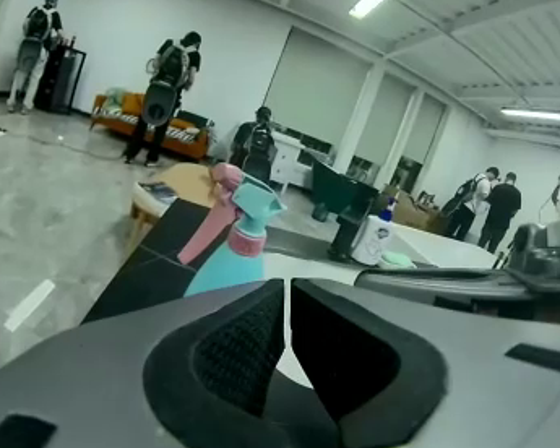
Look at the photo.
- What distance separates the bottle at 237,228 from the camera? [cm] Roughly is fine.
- 20 cm
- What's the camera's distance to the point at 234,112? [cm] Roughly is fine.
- 351 cm
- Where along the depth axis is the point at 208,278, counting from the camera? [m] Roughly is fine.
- 0.22 m
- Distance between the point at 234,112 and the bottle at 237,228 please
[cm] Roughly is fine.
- 379 cm
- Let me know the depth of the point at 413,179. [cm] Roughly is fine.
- 446 cm
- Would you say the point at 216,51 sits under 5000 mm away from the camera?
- Yes
